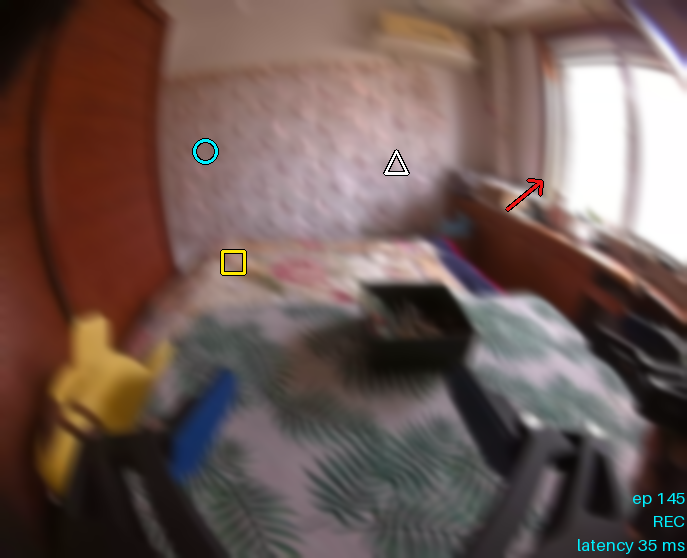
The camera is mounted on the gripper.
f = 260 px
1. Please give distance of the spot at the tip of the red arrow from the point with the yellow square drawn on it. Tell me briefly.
Straight line: 2.17 metres.
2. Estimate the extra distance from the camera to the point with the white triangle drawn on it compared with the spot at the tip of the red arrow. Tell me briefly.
Something like 0.49 metres.
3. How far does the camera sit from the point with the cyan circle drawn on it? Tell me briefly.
1.66 metres.
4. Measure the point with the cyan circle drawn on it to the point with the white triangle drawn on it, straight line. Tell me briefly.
About 1.54 metres, straight-line.
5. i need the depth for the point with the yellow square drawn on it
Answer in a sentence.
I'd say 1.22 metres.
